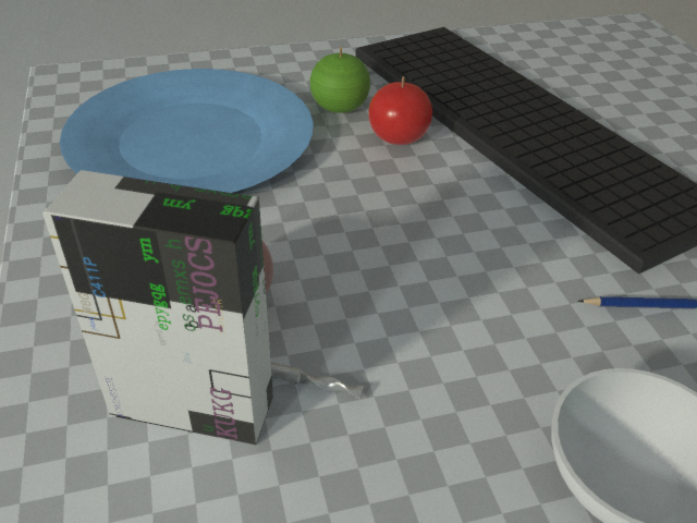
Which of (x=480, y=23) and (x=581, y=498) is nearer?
(x=581, y=498)

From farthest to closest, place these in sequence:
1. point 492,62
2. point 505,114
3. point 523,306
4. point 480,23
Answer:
point 480,23
point 492,62
point 505,114
point 523,306

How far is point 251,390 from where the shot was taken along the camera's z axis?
1.310 ft

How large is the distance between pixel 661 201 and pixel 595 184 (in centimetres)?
5.7

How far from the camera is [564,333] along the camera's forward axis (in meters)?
0.512

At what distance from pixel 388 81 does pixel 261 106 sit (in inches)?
6.06

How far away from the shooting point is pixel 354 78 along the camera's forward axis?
2.292 feet

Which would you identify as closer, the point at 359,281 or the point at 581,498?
the point at 581,498

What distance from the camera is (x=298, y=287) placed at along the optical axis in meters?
0.540

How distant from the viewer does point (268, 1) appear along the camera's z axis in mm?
2491

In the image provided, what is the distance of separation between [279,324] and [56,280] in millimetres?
179

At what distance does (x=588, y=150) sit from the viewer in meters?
0.665

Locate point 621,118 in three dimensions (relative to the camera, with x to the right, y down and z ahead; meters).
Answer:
(0.290, -0.152, 0.746)

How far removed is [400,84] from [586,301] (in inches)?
10.84

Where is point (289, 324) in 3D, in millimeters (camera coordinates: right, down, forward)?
(-43, 46, 511)

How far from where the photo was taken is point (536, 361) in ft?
1.612

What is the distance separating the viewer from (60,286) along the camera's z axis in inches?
21.01
